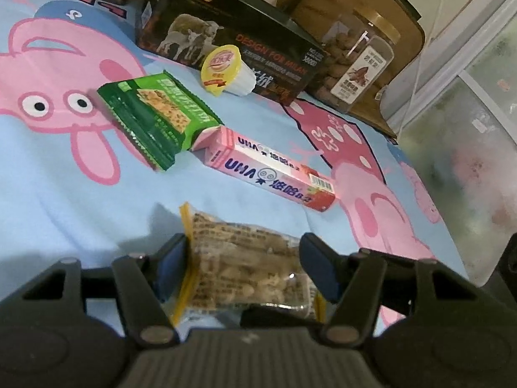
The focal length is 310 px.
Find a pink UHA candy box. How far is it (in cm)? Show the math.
Pixel: (271, 168)
Endpoints: (257, 186), (275, 150)
Size in the image = sqrt((275 - 257)**2 + (186 - 150)**2) = 40 px
Real size ~ 2.9 cm
Depth = focal length * real size / size in the image = 310 * 2.9 / 40 = 22.5 cm
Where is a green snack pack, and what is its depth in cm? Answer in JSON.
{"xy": [157, 118], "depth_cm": 17.9}
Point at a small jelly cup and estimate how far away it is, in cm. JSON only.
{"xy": [224, 70], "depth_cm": 27.2}
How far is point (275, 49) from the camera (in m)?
0.306
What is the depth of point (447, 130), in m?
0.627
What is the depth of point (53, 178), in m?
0.130
